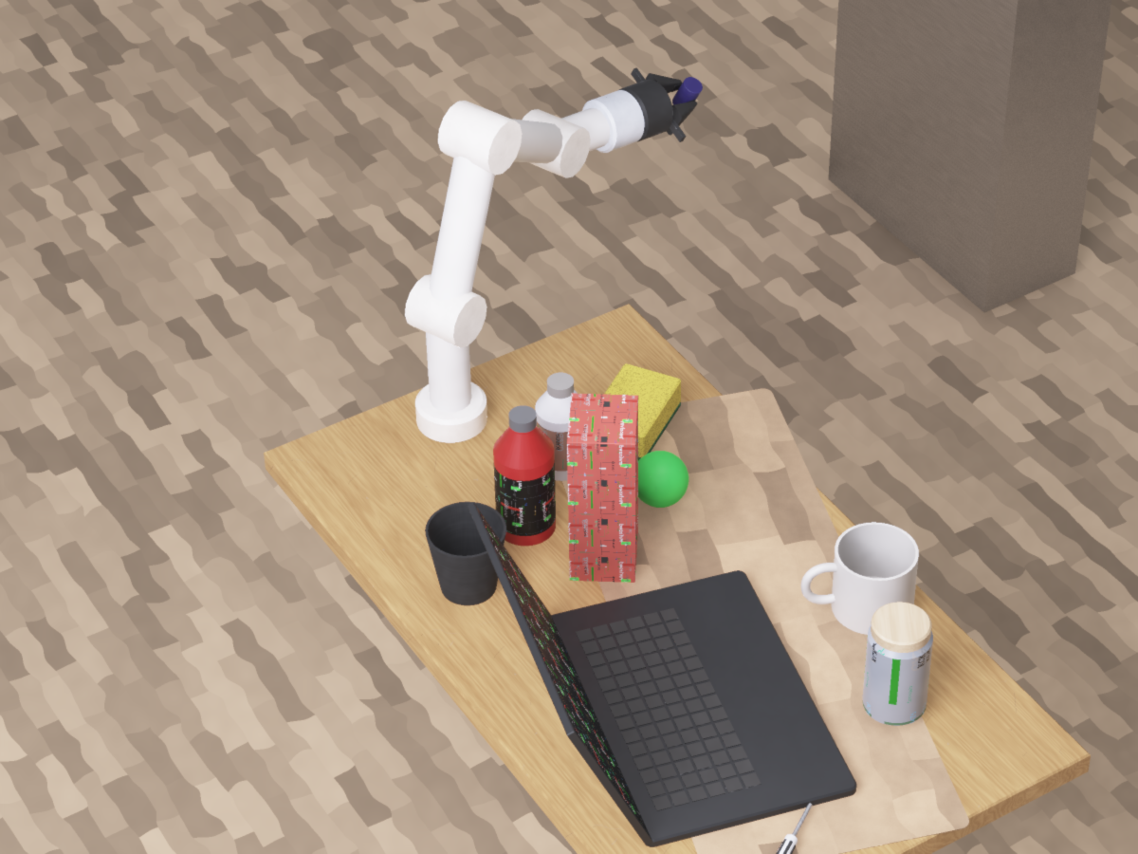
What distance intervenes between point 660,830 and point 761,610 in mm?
327

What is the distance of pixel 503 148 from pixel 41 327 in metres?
1.690

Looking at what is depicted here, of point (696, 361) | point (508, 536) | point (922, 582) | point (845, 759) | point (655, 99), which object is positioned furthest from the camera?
point (696, 361)

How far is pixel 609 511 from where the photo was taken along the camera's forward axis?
302.5 cm

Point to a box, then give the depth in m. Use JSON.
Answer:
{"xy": [603, 487], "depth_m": 3.002}

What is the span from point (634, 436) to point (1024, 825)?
1.097 metres

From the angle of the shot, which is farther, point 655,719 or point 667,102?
point 667,102

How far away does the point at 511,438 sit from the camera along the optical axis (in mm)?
3063

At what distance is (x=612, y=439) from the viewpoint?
2.965 meters

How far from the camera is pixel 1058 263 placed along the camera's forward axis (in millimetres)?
4602

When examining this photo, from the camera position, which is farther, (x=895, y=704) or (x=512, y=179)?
(x=512, y=179)

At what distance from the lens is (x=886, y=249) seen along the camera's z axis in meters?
4.704

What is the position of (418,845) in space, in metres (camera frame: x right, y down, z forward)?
(-0.199, 0.555, 3.760)

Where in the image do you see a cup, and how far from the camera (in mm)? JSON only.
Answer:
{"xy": [463, 552], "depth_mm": 3103}

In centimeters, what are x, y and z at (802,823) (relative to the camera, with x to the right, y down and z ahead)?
(23.3, 39.4, 282.6)

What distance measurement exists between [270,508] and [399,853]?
2.317 ft

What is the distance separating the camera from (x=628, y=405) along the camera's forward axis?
9.858 feet

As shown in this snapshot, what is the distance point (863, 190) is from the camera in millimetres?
4756

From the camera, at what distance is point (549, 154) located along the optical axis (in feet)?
10.781
